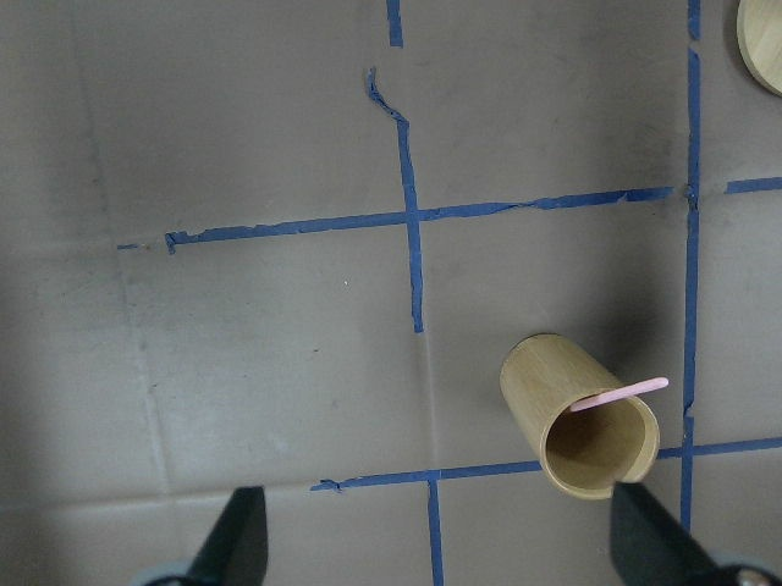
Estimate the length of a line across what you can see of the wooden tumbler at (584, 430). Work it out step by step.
True size ≈ 14.3 cm
Edge pixels: (506, 359), (640, 480)
Size in pixels = √((640 - 506)² + (480 - 359)²) = 181 px
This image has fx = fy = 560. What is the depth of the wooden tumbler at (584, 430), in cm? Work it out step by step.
Distance = focal length · true size / size in pixels = 560 · 14.3 / 181 = 44.2 cm
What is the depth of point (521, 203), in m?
0.47
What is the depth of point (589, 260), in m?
0.48
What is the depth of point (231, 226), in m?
0.47
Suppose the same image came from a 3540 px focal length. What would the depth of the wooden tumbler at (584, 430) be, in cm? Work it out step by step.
Distance = focal length · true size / size in pixels = 3540 · 14.3 / 181 = 279.7 cm
